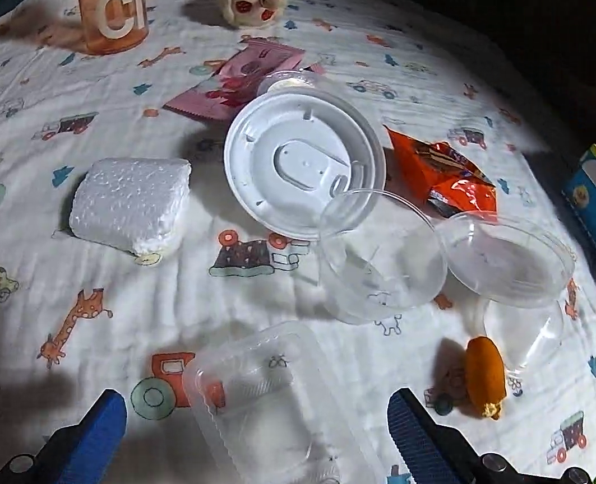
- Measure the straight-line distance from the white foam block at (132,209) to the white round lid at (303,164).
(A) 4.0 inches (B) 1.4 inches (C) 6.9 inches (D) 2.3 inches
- A
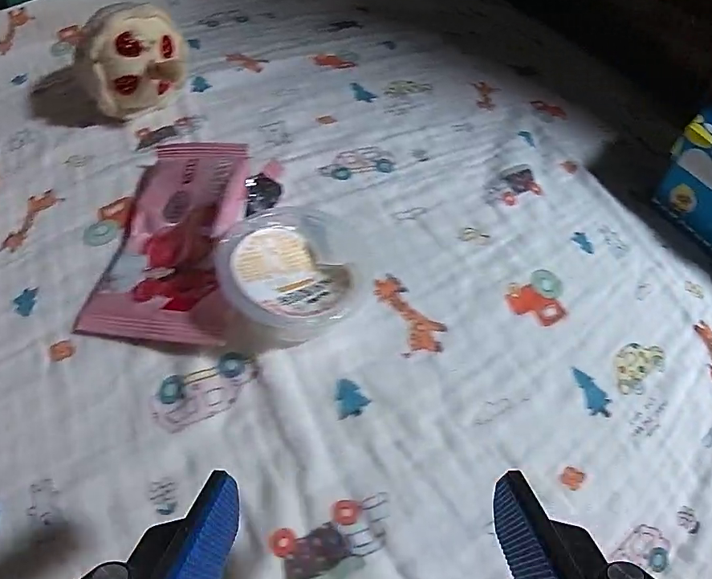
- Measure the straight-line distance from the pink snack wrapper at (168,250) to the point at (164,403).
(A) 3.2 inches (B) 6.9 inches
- A
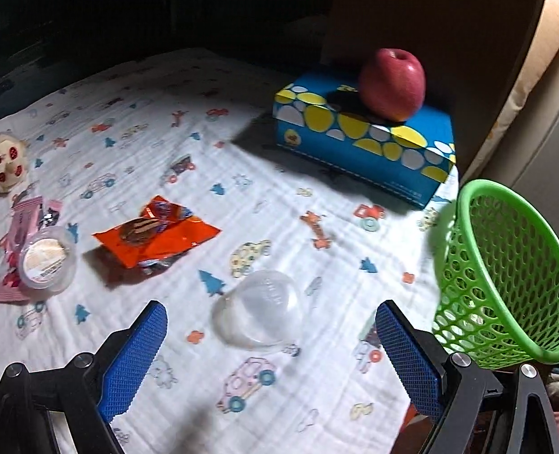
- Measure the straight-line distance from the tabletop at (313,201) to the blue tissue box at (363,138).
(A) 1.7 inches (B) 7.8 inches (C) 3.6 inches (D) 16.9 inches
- C
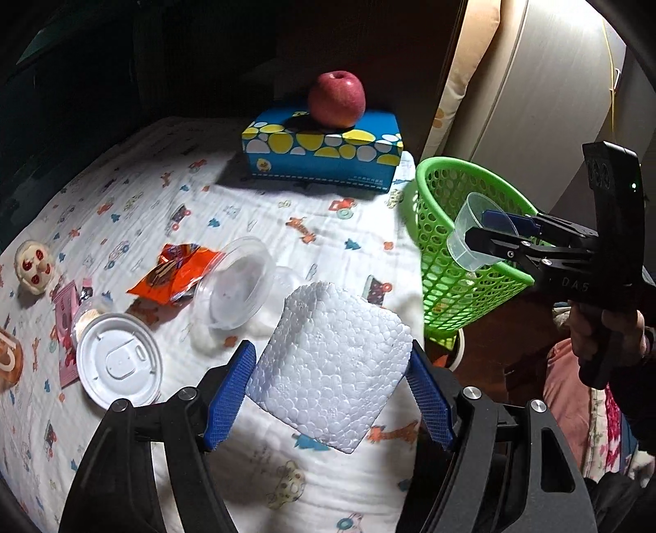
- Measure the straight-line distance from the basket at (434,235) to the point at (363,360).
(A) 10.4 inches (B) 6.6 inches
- A
